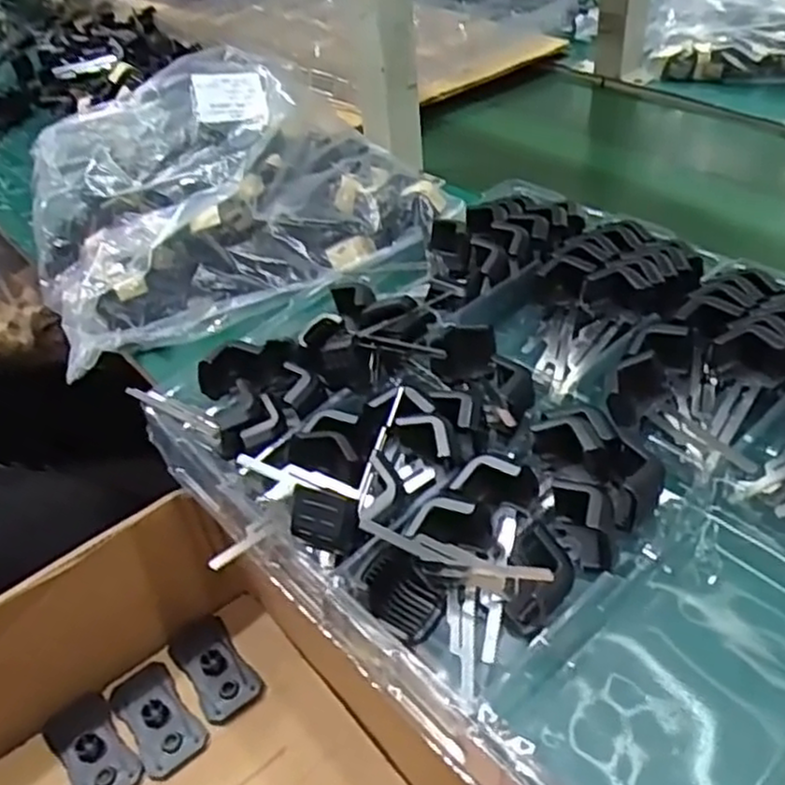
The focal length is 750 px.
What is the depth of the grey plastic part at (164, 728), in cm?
71.9
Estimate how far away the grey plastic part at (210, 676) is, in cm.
75.3
